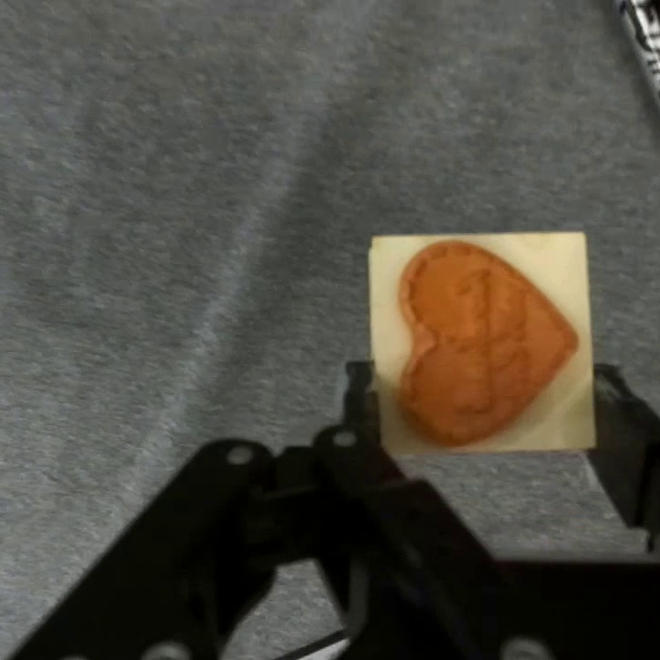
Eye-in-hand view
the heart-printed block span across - 39 mm
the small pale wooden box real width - 51 mm
